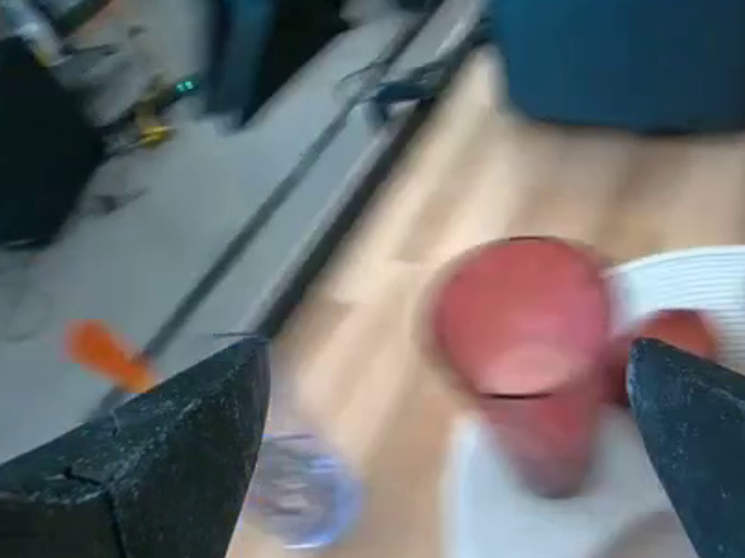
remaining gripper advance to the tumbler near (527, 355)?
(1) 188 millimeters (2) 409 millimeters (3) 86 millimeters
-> 1
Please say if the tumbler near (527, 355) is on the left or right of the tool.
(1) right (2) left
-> 1
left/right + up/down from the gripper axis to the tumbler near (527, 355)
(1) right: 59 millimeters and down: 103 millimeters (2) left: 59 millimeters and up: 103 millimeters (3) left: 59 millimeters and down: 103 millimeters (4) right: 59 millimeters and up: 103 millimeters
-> 1
